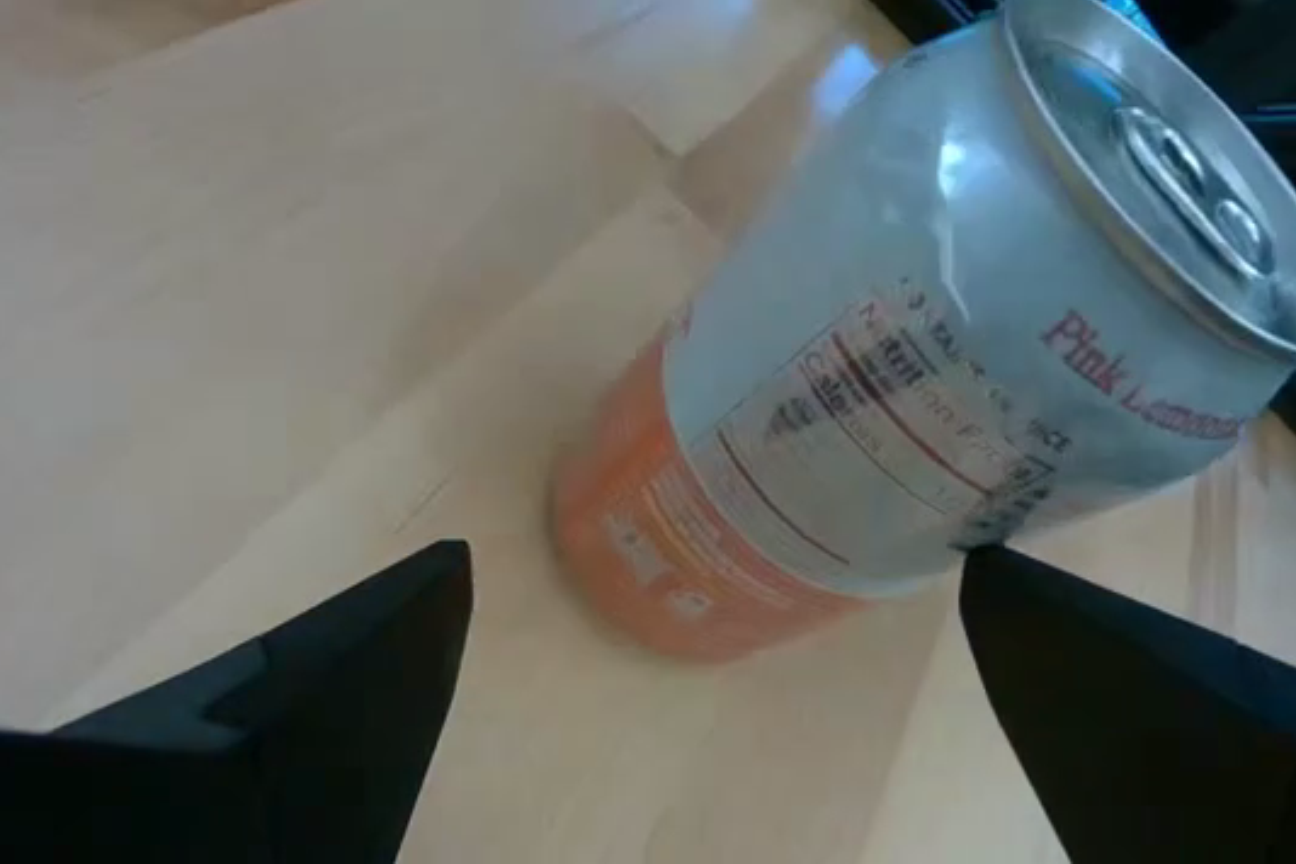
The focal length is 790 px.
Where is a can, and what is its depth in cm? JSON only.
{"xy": [925, 355], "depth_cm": 9.3}
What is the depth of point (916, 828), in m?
0.18
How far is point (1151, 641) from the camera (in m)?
0.07
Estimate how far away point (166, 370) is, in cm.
14.4
